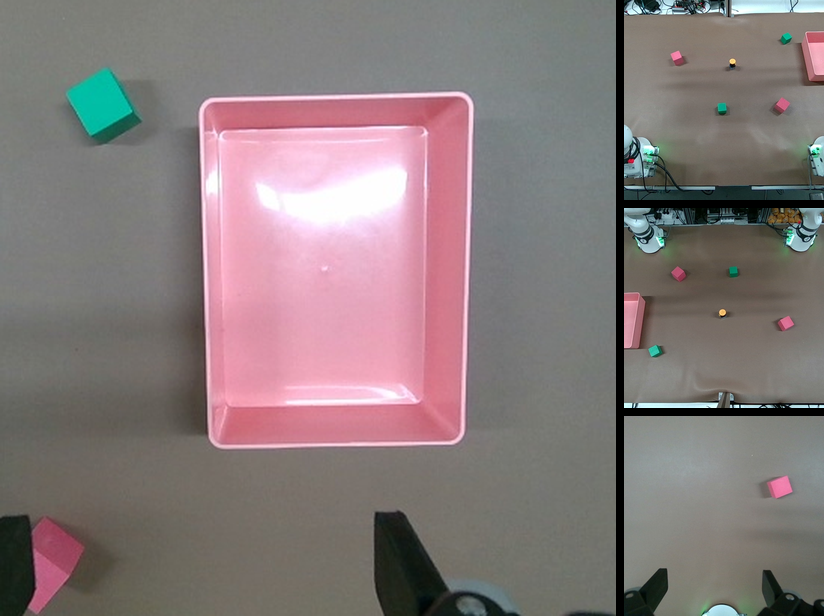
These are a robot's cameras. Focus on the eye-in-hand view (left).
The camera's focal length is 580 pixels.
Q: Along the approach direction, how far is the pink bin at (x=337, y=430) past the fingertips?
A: 40.7 centimetres.
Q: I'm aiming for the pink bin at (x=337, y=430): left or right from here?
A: Right.
